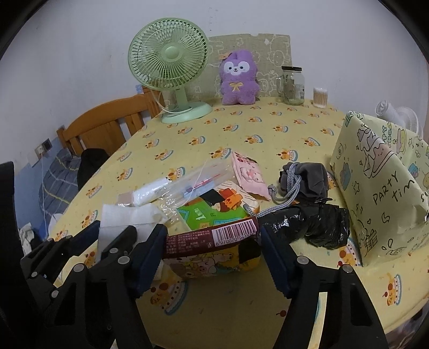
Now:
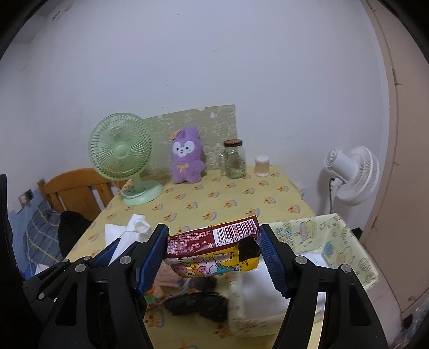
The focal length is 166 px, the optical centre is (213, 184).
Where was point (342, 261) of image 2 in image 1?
[428, 183]
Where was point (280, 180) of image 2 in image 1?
[337, 115]
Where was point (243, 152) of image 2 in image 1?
[303, 79]
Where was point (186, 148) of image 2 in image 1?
[240, 67]
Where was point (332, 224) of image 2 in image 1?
[415, 143]
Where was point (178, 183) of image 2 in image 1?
[229, 105]
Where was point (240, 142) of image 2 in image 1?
[299, 68]
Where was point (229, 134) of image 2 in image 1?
[283, 63]
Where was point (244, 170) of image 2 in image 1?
[303, 98]
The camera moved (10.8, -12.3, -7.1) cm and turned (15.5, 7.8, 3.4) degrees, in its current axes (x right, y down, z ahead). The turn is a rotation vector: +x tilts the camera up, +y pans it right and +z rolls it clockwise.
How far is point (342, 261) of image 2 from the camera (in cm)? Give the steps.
In image 1: (428, 183)
Lens distortion: too large to triangulate
Depth by eye ≈ 18.5 cm
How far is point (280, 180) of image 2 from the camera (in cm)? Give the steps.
In image 1: (337, 115)
Lens distortion: too large to triangulate
Depth by eye ≈ 57.9 cm
